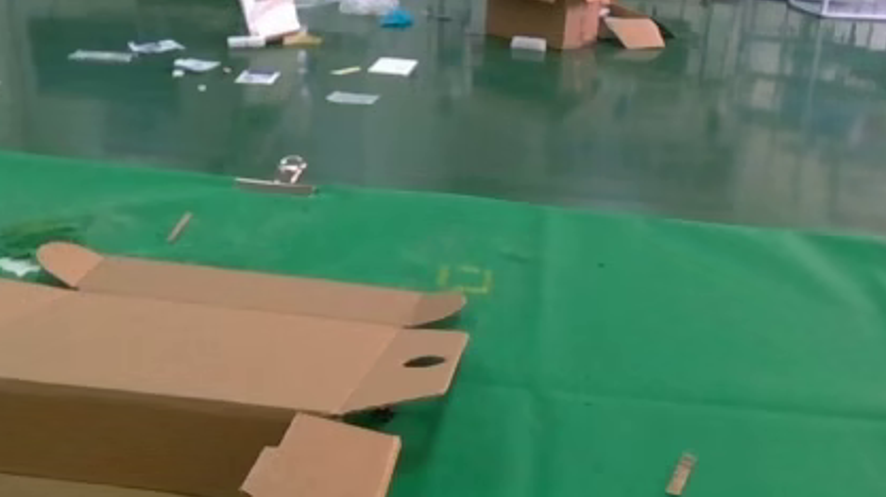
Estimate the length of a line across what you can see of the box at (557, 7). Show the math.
Physical span: about 56.9 cm
Opposite edges: (487, 1), (599, 11)
Span in the image = sqrt((599 - 487)^2 + (11 - 1)^2) = 112 px
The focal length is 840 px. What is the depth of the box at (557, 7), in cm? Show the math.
Depth = focal length * physical span / span in the image = 840 * 56.9 / 112 = 426.8 cm
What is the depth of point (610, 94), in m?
3.629
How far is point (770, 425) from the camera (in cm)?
50.1
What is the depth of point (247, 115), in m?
3.139
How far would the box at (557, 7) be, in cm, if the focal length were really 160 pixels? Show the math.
Depth = focal length * physical span / span in the image = 160 * 56.9 / 112 = 81.3 cm
